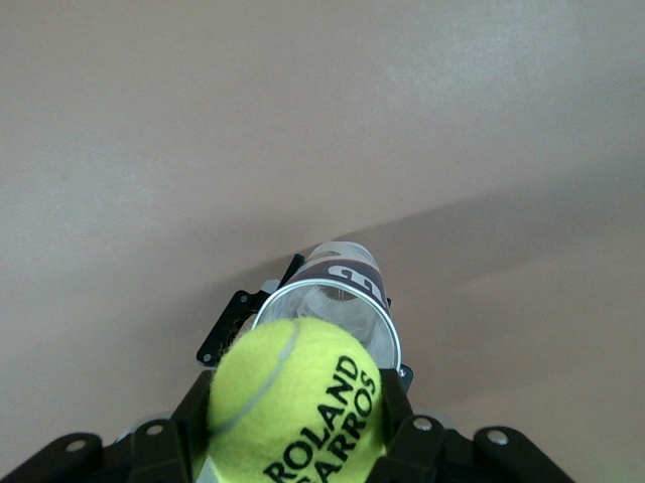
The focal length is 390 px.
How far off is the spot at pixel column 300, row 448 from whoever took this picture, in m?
Roughly 0.112 m.
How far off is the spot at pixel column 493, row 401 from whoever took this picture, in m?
Roughly 0.424 m.
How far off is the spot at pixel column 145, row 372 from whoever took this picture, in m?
Roughly 0.438 m.
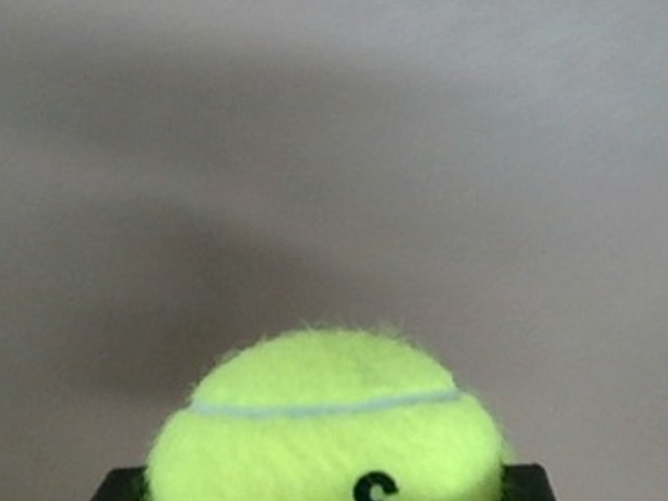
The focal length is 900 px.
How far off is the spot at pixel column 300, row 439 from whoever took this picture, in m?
Roughly 0.124 m.
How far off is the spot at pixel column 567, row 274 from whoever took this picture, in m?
Roughly 0.310 m.
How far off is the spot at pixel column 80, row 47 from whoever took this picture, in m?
Roughly 0.300 m.
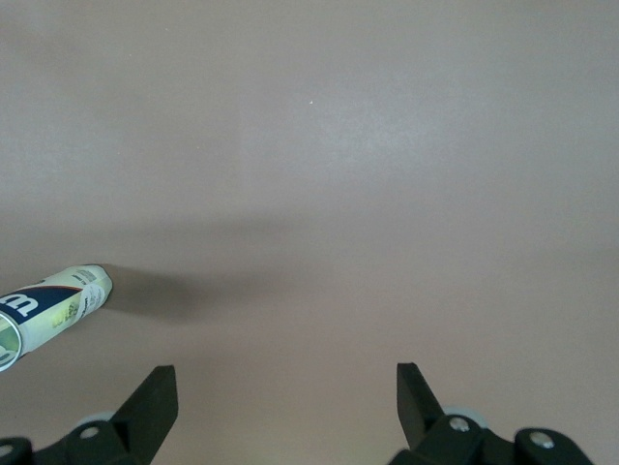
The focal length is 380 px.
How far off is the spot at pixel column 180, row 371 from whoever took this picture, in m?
Roughly 0.625 m.
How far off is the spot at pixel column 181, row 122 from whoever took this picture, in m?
Roughly 0.560 m.
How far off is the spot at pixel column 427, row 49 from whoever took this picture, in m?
Roughly 0.549 m.
